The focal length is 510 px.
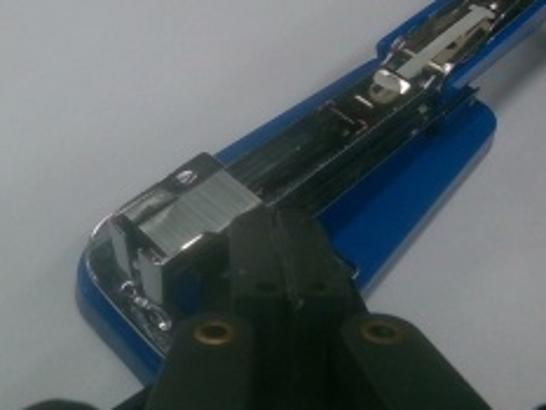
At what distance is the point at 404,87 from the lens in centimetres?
13.9

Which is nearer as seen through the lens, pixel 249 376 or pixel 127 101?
pixel 249 376

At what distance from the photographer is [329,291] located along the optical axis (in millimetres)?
75

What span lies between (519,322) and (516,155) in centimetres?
6.2

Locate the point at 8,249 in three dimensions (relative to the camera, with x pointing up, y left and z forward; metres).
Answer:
(-0.012, 0.071, 0.129)

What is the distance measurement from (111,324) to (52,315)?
20 mm

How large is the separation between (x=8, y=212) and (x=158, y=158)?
0.153 feet

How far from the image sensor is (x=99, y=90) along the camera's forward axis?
17.3 centimetres

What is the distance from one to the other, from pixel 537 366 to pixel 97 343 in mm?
105

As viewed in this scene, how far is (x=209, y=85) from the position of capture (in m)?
0.180

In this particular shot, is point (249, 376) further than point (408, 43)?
No

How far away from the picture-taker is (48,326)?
4.61 inches

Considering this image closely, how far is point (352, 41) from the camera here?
8.07 inches

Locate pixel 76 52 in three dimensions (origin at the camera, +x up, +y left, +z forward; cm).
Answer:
(5.7, 7.4, 18.5)

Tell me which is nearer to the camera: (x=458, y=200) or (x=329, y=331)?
(x=329, y=331)

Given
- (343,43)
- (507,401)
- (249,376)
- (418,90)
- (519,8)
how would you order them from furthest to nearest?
1. (343,43)
2. (519,8)
3. (418,90)
4. (507,401)
5. (249,376)

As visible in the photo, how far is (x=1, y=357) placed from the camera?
11.1 cm

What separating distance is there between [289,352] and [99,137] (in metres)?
0.111

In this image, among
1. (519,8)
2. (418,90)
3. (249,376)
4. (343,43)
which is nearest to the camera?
(249,376)

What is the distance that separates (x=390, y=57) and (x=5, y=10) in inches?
6.12

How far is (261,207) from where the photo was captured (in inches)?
3.58

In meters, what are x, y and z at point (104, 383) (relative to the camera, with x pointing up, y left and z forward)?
(-0.041, 0.038, 0.111)

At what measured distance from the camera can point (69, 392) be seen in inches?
4.26
